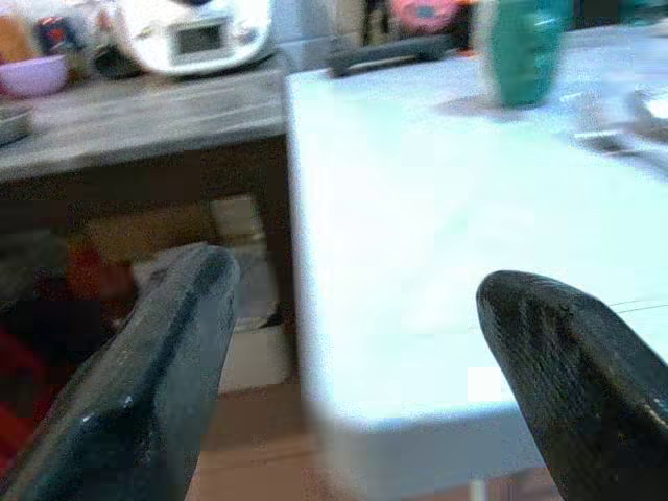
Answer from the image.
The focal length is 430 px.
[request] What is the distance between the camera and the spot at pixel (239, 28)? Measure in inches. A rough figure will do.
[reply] Close to 31 in.
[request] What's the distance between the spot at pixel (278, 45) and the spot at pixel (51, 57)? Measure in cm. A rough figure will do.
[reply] roughly 50 cm
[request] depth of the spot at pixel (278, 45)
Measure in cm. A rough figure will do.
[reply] I'd say 106 cm.
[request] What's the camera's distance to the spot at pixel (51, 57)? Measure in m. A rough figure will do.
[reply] The depth is 0.91 m.
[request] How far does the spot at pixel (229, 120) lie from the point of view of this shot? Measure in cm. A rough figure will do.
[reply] Approximately 50 cm.
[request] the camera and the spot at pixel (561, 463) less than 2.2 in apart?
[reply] Nope
